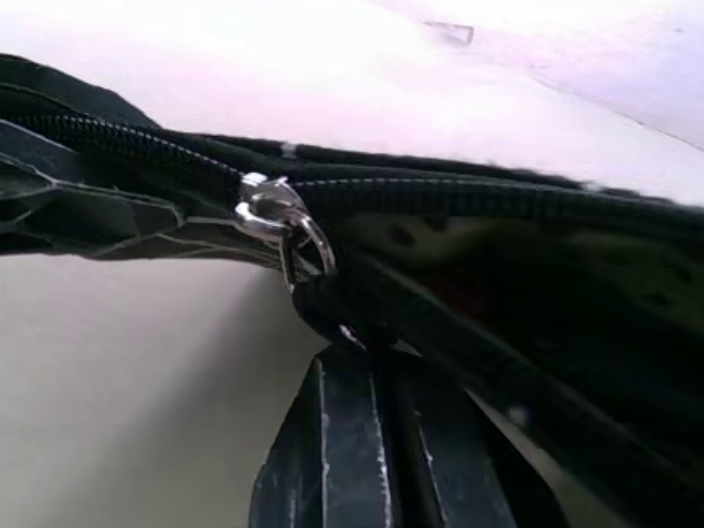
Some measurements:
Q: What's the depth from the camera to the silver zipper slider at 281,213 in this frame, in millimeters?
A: 79 millimeters
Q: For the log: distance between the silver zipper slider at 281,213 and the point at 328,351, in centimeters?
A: 2.0 centimeters
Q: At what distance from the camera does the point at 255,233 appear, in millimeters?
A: 81 millimeters
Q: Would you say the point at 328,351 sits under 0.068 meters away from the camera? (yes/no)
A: No
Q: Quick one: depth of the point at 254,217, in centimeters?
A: 7.9 centimeters
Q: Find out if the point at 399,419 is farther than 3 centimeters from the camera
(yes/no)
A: Yes
